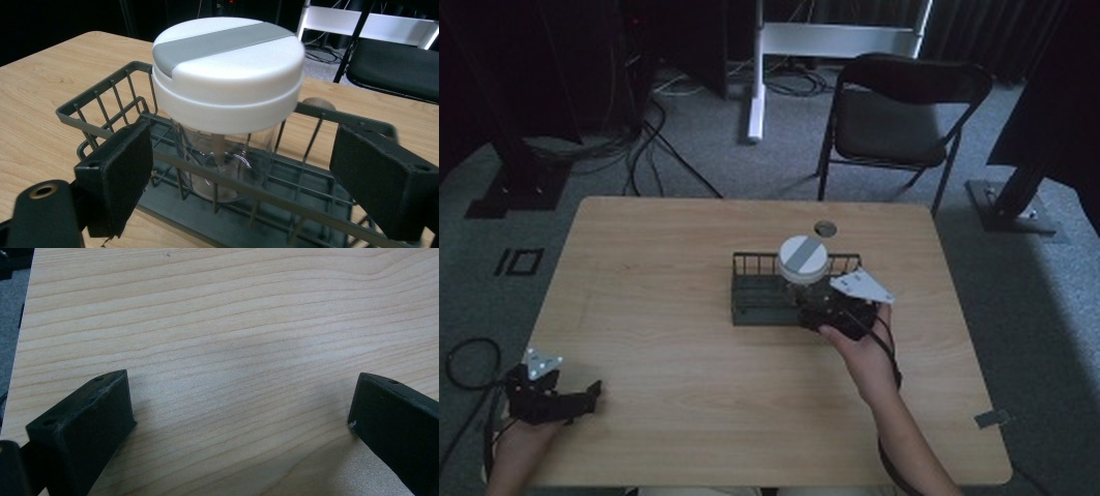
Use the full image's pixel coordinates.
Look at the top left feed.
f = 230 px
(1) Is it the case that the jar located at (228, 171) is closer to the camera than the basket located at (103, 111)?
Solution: Yes.
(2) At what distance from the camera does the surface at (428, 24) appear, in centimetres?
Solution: 134.2
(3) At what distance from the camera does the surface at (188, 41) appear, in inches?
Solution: 4.6
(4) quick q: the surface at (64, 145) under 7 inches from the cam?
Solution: No.
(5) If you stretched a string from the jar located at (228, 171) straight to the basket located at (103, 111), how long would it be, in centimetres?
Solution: 13.3
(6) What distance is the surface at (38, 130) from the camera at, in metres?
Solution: 0.294
